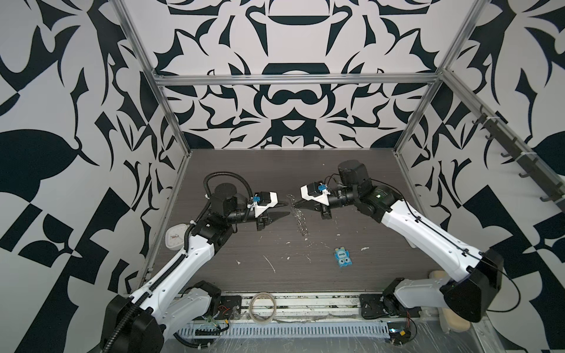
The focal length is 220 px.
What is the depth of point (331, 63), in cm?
91.3
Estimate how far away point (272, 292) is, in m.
0.790
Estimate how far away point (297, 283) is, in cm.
80.9
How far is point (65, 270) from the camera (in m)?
0.564
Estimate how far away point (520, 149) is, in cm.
60.7
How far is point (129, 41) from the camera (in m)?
0.813
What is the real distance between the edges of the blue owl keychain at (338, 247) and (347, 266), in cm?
7.5
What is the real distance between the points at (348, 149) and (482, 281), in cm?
92.0
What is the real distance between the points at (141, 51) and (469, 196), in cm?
132.0
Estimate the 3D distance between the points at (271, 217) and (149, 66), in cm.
79.5
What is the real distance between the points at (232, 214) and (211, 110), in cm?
66.0
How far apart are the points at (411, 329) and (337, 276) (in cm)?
26.6
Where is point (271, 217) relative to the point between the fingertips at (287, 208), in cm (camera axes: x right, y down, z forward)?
-4.7, 1.7, -5.4
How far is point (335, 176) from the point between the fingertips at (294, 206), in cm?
15.1
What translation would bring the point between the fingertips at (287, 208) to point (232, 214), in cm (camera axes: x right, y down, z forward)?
-15.4, 0.5, -6.4
